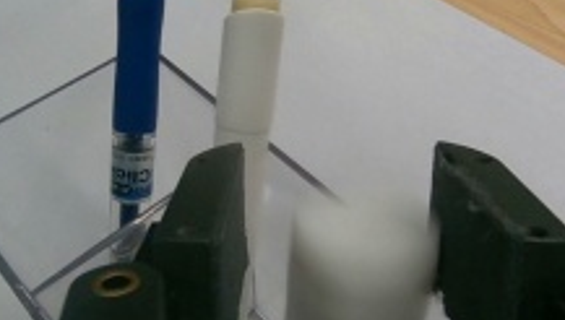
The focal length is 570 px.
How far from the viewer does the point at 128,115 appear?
5.83 inches

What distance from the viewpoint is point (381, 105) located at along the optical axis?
282 millimetres

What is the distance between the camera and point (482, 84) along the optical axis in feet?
0.959

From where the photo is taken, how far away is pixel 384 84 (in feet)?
0.955

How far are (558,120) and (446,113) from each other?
0.179 ft

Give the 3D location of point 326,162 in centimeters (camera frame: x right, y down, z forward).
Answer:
(2.0, 0.1, 25.9)

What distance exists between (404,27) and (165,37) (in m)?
0.135

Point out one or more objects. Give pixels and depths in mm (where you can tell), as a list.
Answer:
- white stick (248,68): 116 mm
- clear plastic holder (16,219)
- blue pen (136,63): 142 mm

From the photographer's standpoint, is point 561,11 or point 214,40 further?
point 561,11

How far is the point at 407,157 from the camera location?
10.32 inches

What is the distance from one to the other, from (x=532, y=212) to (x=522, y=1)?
0.341 metres

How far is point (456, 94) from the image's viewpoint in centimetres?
28.7

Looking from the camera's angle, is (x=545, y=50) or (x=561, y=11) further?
(x=561, y=11)

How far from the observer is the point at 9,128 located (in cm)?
13.8

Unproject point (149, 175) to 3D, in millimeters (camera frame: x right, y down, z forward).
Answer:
(-37, 4, 158)

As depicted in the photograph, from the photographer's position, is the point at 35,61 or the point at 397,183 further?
the point at 35,61

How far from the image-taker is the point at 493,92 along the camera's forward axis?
28.9cm
